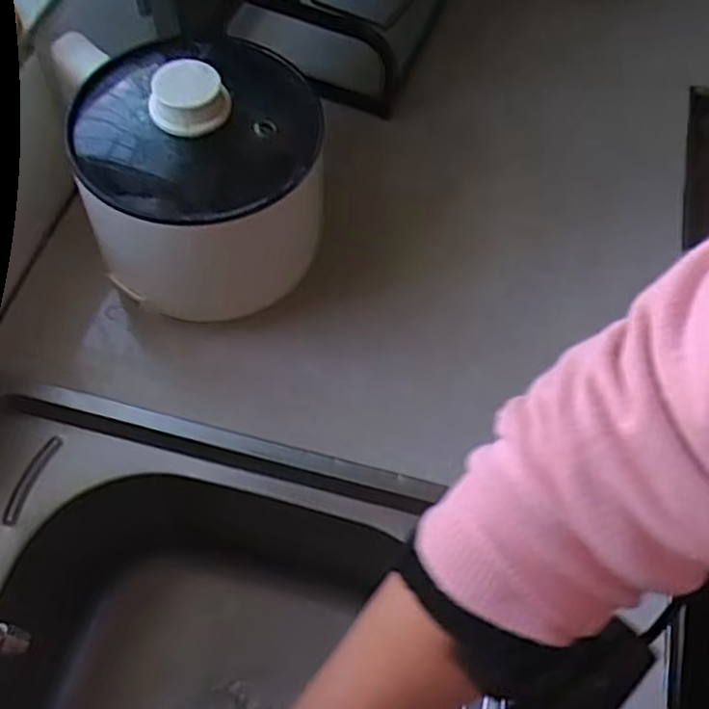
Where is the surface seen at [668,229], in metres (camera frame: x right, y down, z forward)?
(0.270, -0.108, 0.653)

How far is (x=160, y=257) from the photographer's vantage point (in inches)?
21.11

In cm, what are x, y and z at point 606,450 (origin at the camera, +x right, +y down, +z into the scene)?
(8.4, 3.2, 25.4)

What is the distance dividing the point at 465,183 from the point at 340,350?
0.22 m

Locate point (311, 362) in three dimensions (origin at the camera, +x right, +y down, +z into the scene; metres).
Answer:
(-0.032, 0.006, 0.565)

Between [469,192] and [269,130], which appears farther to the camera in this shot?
[469,192]

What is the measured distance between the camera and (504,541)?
0.28 meters

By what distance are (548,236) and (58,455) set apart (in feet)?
1.43

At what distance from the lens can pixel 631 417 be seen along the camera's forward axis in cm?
24.5

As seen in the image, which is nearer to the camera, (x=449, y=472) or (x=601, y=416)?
(x=601, y=416)

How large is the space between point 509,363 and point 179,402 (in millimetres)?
250

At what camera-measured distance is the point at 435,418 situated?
0.56 metres

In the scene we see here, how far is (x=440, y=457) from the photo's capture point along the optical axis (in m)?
0.55

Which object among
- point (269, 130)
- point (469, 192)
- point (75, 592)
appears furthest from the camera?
point (469, 192)

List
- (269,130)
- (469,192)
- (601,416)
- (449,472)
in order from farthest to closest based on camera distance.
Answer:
(469,192) → (449,472) → (269,130) → (601,416)

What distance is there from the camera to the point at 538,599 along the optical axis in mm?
277

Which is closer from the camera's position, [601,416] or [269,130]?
[601,416]

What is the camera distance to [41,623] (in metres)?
0.59

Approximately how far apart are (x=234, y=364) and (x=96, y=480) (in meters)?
0.13

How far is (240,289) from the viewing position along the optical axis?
0.55 m

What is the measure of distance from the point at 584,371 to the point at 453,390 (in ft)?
0.98

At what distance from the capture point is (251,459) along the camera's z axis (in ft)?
1.75

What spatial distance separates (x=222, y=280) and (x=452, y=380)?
186mm
